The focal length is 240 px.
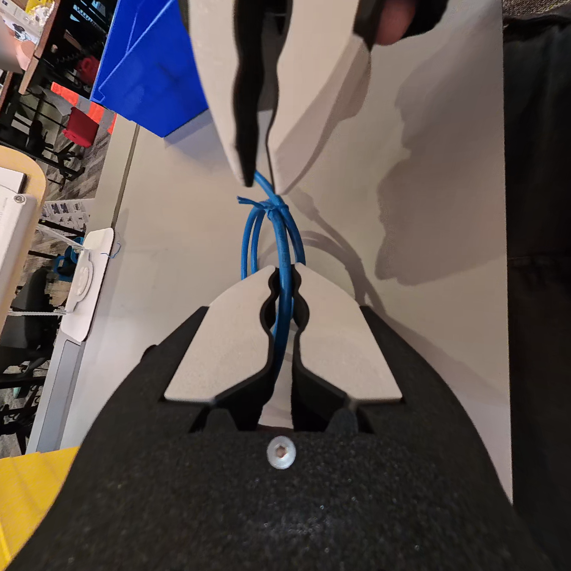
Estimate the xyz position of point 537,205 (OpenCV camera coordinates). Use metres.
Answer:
(0.192, -0.061, 0.183)

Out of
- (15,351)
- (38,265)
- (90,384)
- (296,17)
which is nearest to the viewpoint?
(296,17)

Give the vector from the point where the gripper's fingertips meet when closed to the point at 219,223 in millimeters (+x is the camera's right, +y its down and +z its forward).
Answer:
(-77, -64, 143)

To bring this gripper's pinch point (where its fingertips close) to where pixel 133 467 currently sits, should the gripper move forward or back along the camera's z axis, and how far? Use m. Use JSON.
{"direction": "back", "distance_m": 0.096}

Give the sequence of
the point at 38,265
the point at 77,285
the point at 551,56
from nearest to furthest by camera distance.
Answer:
1. the point at 551,56
2. the point at 77,285
3. the point at 38,265

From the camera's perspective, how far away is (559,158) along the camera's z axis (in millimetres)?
181

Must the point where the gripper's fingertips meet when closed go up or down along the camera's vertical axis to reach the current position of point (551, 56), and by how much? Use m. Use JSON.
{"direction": "up", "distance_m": 0.178}

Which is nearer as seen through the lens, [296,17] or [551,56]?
[296,17]

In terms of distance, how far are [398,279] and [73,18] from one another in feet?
18.512

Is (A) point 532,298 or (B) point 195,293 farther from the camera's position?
(B) point 195,293

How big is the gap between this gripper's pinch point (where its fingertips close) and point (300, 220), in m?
0.092

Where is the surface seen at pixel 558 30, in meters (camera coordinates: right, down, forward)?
(0.228, -0.213, 0.200)

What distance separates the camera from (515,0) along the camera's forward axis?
758mm

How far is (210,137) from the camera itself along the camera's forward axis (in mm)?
338

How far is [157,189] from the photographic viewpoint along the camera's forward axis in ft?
1.319

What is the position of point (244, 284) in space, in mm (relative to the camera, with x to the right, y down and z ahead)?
(-18, 0, 108)

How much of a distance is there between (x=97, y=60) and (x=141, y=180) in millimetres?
4815

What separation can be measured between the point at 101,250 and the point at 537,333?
0.639m

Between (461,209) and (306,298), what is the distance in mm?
124

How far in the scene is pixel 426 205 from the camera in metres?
0.160

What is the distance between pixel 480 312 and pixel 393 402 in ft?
0.356

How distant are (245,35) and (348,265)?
0.138m

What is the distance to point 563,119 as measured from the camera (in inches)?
7.22

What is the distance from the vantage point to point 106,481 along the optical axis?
0.048 m

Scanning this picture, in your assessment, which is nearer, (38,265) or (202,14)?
(202,14)

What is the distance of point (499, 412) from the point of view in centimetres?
12.1

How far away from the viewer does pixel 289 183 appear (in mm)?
103
